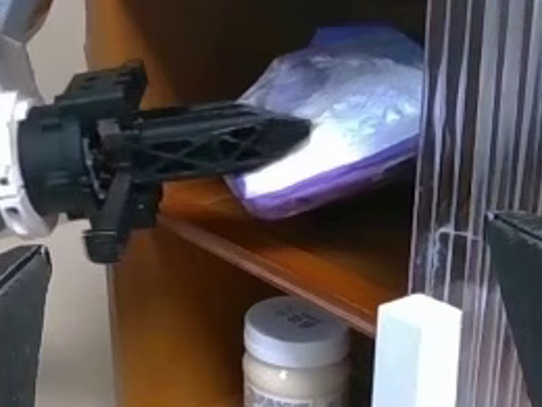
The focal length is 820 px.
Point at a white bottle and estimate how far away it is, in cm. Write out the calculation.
Location: (297, 366)
Edges: (244, 396), (347, 396)
Span in pixels = 347 − 244 = 103 px
Actual span ≈ 5.0 cm
Depth = focal length × actual span ÷ span in pixels = 820 × 5.0 ÷ 103 = 39.8 cm
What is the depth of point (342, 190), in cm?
34.1
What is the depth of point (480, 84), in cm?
24.0
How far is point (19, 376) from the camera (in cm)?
9.7
